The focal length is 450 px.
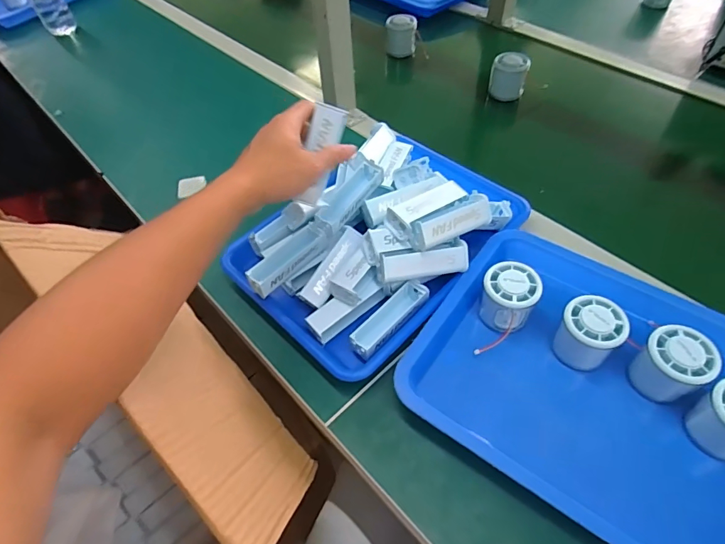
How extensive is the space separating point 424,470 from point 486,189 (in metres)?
0.365

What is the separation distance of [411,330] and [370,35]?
0.848 metres

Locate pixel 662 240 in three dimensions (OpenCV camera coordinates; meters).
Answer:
(0.992, -0.105, 1.486)

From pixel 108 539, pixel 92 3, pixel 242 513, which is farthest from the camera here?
pixel 92 3

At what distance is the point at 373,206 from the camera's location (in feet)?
1.734

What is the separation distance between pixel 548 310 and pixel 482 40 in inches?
30.53

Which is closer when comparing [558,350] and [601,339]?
[601,339]

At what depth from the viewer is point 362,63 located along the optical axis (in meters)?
1.126

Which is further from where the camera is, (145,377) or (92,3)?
(92,3)

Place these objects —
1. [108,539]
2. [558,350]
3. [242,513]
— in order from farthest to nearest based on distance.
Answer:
[108,539] > [558,350] > [242,513]

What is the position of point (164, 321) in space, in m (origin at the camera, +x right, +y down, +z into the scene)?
(-0.144, 0.036, 0.326)

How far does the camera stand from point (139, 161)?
35.83 inches

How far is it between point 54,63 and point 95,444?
0.824 m

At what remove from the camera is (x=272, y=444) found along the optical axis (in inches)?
17.03

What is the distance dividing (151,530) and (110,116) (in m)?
0.773

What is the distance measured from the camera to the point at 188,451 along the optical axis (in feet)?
1.129

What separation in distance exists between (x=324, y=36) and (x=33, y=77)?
0.685 meters

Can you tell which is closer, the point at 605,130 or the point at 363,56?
the point at 605,130

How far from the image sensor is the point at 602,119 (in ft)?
3.231

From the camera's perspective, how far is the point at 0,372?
0.782ft

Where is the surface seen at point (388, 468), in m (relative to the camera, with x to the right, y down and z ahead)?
(0.024, 0.183, 0.418)

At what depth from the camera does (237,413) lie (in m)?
0.423

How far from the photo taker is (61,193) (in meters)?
1.285
